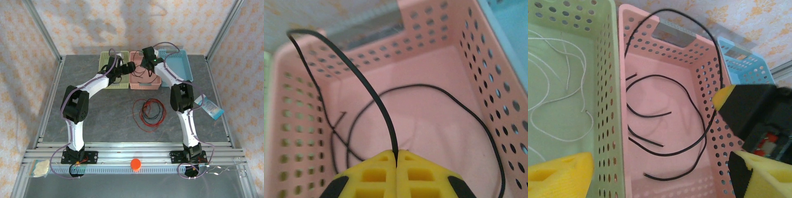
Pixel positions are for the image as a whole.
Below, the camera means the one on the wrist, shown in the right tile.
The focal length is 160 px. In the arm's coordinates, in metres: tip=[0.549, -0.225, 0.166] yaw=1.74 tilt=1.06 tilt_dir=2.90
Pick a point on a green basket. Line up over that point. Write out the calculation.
Green basket: pixel (606, 82)
Going straight down, the gripper lands at: (617, 167)
Error right in the image ≈ -0.018 m
Error up in the image ≈ 0.093 m
Image right, in the arm's axes = (cos(yaw), sin(yaw)) = (cos(1.74), sin(1.74)) = (-0.168, 0.986)
Image up, in the arm's axes = (-sin(yaw), cos(yaw)) = (-0.986, -0.168)
Move = error right · image right + error up · image up = -0.018 · (-0.168, 0.986) + 0.093 · (-0.986, -0.168) = (-0.089, -0.033) m
Goal = tip + move = (0.549, -0.225) + (-0.089, -0.033) = (0.460, -0.258) m
Distance to move = √((-0.089)² + (-0.033)²) = 0.095 m
Lined up before moving (within 0.02 m)? 0.095 ≥ 0.02, so no
